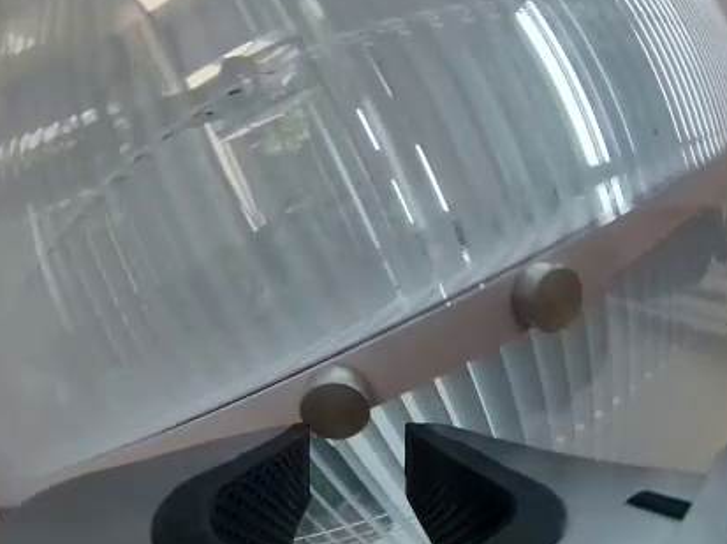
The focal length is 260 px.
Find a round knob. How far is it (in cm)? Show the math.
Pixel: (335, 404)
Edges: (308, 388), (368, 418)
Span in the image = √((368 - 308)² + (418 - 388)²) = 67 px
Actual span ≈ 2.6 cm
Depth = focal length × actual span / span in the image = 260 × 2.6 / 67 = 10.1 cm
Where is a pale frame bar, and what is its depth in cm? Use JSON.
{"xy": [447, 333], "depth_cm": 11.2}
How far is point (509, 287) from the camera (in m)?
0.107
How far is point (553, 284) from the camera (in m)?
0.094
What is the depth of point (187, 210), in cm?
11.8
